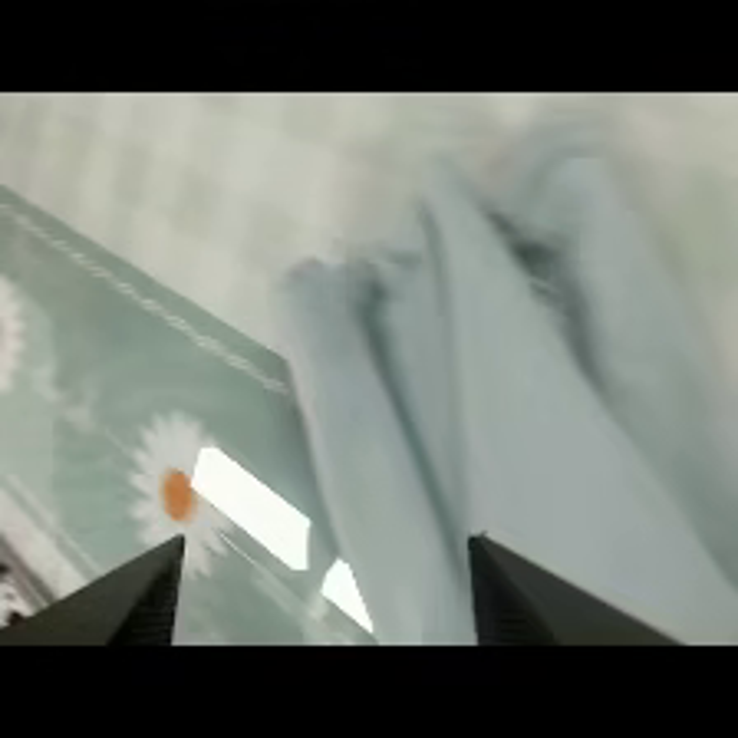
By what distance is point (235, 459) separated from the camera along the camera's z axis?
50.6 centimetres

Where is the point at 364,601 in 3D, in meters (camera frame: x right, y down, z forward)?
(0.024, 0.107, 0.423)

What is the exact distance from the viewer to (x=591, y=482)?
1.106ft

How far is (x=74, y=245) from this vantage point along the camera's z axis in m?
0.619

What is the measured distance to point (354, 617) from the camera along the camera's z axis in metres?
0.446

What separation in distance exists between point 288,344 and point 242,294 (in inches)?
2.24

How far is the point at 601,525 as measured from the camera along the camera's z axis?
0.336 metres

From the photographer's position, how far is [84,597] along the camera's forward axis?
15.3cm

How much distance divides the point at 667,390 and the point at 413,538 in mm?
151

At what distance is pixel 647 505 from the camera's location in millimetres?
322

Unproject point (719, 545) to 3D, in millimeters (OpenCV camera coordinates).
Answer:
(161, 54, 305)

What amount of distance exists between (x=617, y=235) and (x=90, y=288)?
42.8 cm

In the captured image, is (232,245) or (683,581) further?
(232,245)

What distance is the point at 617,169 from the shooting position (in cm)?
30.6

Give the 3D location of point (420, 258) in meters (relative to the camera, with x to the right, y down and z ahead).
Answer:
(0.051, -0.077, 0.385)

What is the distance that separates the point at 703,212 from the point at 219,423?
32.2 cm

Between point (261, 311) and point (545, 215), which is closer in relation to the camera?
point (545, 215)

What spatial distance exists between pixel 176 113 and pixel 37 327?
259 mm

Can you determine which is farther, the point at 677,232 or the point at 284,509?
the point at 284,509

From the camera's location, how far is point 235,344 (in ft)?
1.615

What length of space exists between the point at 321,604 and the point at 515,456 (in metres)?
0.170
